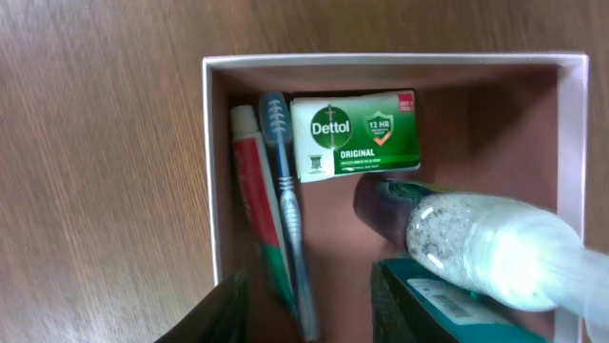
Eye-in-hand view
### For my lab report, what is the width of the soap box seen at (356, 137)?
[A] 0.074 m
[B] 0.035 m
[C] 0.109 m
[D] 0.051 m
[D] 0.051 m

### Estimate the distance from the camera to the container seen at (501, 105).
[A] 0.201 m
[B] 0.123 m
[A] 0.201 m

